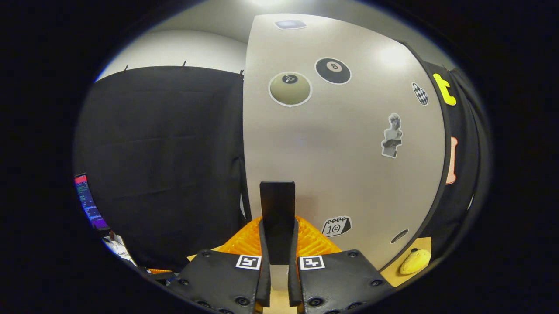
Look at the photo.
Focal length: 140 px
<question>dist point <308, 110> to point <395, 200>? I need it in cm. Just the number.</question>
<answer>16.1</answer>
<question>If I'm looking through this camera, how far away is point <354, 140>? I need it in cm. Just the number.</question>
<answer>12.7</answer>
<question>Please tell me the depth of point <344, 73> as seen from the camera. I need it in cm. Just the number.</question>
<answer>11.8</answer>
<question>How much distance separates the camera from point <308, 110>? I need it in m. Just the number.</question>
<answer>0.128</answer>
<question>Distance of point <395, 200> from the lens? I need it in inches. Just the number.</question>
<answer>4.8</answer>
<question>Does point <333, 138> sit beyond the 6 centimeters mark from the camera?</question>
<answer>Yep</answer>
